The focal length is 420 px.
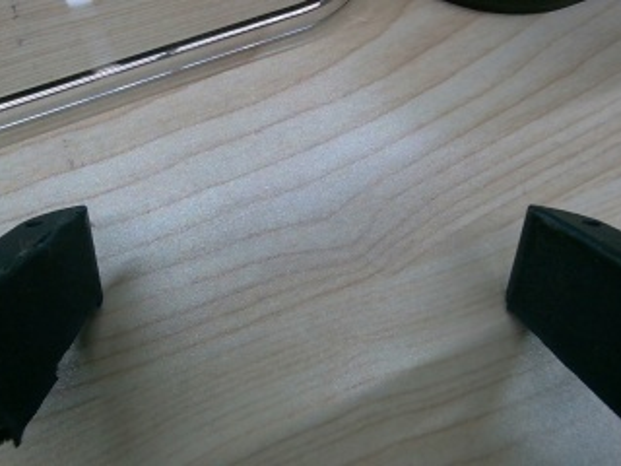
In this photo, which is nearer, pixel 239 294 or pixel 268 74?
pixel 239 294

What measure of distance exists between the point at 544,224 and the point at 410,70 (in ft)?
0.219

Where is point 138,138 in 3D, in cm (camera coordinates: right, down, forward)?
(-4.6, -2.5, 10.9)

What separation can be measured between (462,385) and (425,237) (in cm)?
3.5

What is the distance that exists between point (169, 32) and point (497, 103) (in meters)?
0.098

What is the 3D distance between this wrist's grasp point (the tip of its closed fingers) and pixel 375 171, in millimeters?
25

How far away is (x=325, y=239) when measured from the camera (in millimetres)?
104

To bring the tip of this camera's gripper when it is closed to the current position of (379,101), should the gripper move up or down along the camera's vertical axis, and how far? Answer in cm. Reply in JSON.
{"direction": "up", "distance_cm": 3.9}

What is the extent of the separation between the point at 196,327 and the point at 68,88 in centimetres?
7.2

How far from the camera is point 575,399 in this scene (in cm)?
9.6

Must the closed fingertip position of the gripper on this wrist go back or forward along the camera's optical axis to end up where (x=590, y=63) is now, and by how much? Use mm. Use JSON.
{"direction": "forward", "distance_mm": 22}

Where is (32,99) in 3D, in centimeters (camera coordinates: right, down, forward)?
(-7.2, -3.5, 10.3)

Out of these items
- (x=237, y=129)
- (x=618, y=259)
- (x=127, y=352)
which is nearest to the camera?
(x=618, y=259)

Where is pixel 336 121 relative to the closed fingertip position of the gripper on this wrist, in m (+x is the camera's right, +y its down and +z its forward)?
(0.007, -0.033, 0.005)

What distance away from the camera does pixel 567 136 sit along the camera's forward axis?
4.83 inches

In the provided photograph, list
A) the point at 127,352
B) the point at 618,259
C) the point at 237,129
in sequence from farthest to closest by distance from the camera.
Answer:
the point at 237,129, the point at 127,352, the point at 618,259

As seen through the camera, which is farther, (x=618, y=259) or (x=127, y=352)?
(x=127, y=352)

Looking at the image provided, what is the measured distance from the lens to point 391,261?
10.4cm

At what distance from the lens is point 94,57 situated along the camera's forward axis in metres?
0.116

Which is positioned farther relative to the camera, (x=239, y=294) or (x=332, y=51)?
(x=332, y=51)

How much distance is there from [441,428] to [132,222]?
0.084 meters

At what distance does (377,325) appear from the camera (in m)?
0.098

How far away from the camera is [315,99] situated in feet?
0.391

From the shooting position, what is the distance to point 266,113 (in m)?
0.116

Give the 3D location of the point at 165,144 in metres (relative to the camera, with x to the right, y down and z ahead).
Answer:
(-0.039, -0.024, 0.109)

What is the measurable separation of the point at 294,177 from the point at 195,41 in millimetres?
48

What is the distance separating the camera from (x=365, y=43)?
0.129 m
